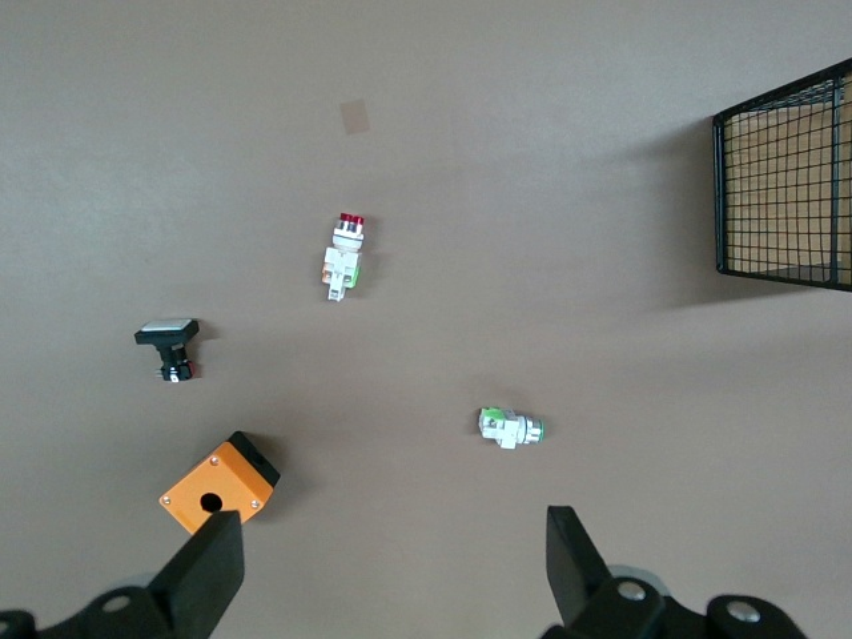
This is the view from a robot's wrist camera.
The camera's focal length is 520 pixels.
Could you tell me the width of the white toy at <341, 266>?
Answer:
approximately 3.2 cm
